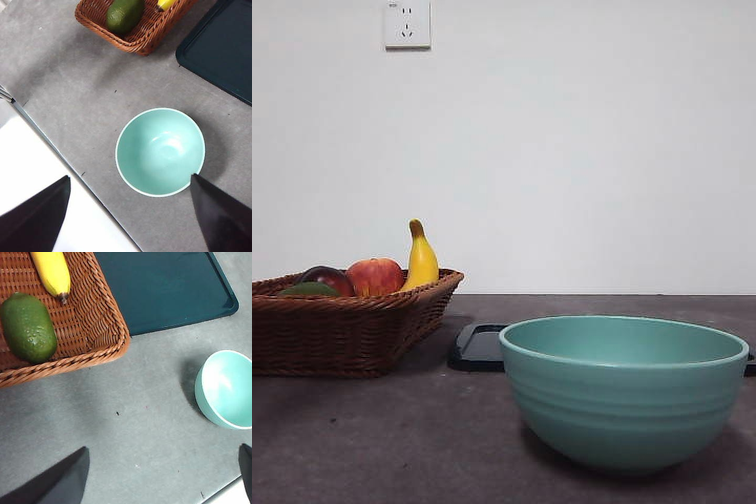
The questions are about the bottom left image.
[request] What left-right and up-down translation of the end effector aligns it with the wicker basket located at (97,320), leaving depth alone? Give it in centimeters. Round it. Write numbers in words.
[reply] Nine centimetres to the left, three centimetres up
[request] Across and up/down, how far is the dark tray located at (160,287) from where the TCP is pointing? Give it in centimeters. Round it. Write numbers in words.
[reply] One centimetre to the left, seven centimetres up
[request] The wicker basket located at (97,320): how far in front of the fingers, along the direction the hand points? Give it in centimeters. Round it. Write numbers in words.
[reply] Twenty-six centimetres
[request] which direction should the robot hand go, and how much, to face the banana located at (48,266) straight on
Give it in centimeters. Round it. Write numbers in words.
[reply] Fifteen centimetres to the left, nine centimetres up
